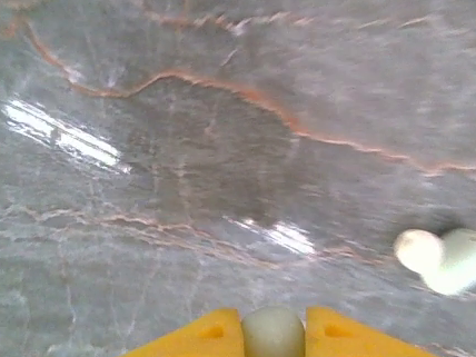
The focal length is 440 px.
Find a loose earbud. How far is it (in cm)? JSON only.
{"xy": [449, 259], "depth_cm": 12.4}
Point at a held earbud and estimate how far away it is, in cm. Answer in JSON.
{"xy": [273, 340], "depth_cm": 8.3}
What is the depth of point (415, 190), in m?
0.127
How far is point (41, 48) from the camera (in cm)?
9.9
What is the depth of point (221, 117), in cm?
11.1
